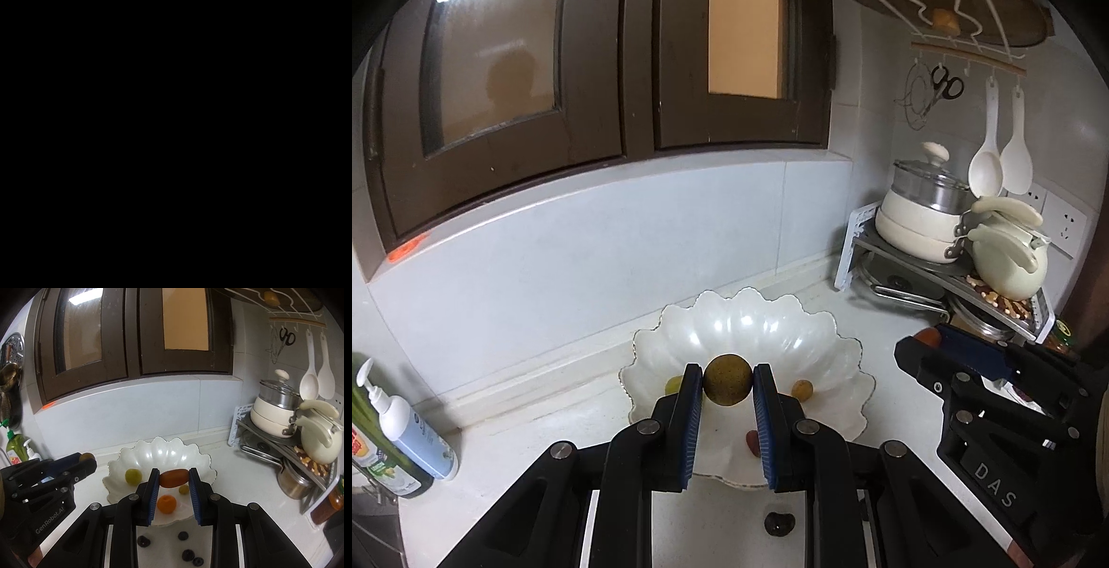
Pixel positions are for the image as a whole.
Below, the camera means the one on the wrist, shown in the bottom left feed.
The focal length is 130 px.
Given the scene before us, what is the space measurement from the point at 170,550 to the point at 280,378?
0.526 meters

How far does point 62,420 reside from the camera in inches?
12.30

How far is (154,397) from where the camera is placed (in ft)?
1.228

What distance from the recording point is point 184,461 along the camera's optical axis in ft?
1.315

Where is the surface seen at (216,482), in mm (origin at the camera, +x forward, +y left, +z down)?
(357, -124, 137)

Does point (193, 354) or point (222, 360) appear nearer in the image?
point (193, 354)

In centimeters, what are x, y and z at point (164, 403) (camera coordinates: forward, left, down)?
(39.5, 3.0, -9.7)

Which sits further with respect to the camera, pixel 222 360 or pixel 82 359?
pixel 222 360

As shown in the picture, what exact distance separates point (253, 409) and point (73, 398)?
0.563 metres

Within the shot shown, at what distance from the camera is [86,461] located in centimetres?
12.4

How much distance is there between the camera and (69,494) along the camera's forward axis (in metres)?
0.070

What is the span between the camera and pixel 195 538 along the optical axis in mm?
226

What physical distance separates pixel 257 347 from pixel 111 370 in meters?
0.541

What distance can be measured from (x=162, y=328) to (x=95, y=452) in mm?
478

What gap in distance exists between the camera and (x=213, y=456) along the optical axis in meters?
0.454

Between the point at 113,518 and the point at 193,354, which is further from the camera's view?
the point at 193,354

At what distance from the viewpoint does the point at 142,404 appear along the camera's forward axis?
0.376m
